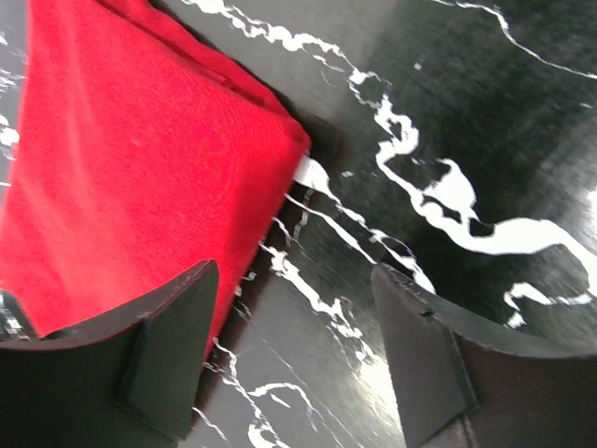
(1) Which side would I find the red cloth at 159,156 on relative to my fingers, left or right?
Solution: left
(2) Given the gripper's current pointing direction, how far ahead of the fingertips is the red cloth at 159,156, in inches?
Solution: 2 inches
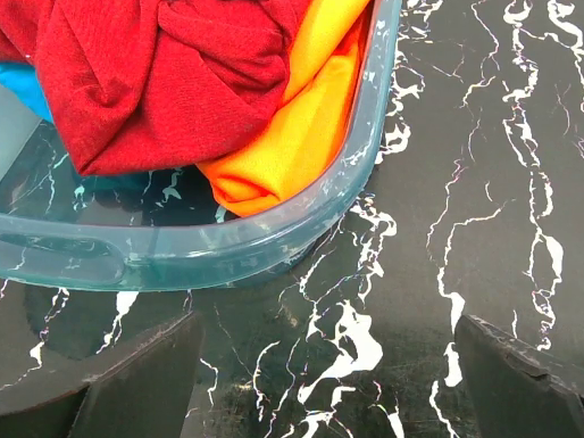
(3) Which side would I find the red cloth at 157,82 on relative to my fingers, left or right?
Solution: left
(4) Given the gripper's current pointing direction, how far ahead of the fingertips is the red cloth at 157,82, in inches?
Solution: 5 inches
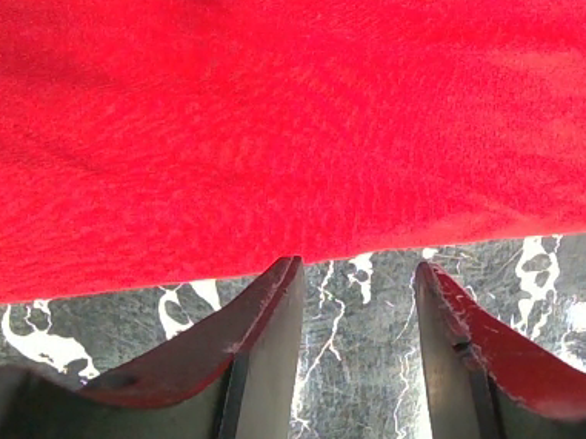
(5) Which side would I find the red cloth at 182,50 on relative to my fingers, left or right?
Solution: left
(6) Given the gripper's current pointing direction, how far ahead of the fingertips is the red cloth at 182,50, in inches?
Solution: 3 inches
